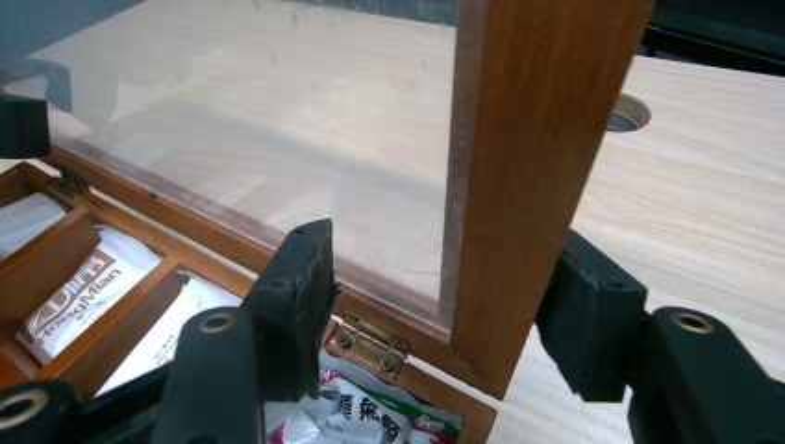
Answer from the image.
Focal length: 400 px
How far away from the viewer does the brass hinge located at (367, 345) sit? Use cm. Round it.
Roughly 13 cm
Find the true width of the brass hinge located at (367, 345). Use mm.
Roughly 12 mm
